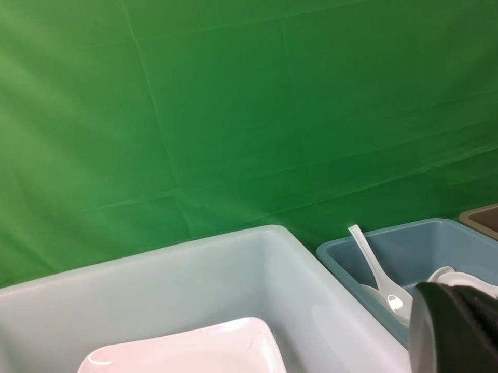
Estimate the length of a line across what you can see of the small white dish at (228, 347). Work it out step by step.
Physical span ≈ 21.5 cm
Edges: (110, 345), (276, 345)
Span in the image = 276 − 110 = 166 px
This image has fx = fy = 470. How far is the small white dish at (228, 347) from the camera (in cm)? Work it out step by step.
Depth = focal length × physical span ÷ span in the image = 470 × 21.5 ÷ 166 = 60.9 cm
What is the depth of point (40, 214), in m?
0.574
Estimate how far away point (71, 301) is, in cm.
57.4
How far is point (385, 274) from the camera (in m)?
0.727
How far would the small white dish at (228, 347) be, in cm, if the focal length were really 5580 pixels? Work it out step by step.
Depth = focal length × physical span ÷ span in the image = 5580 × 21.5 ÷ 166 = 722.7 cm
